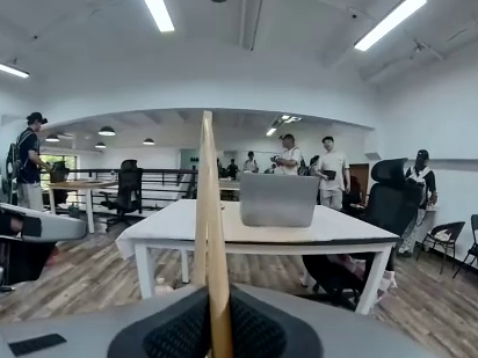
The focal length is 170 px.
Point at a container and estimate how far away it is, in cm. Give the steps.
Pixel: (276, 197)
Edge pixels: (239, 197), (317, 197)
Apparent size = 317 - 239 = 78 px
True size ~ 37.6 cm
Distance = focal length * true size / apparent size = 170 * 37.6 / 78 = 81.9 cm
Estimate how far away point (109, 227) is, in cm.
290.8
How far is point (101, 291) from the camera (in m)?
1.309
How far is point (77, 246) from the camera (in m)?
2.048
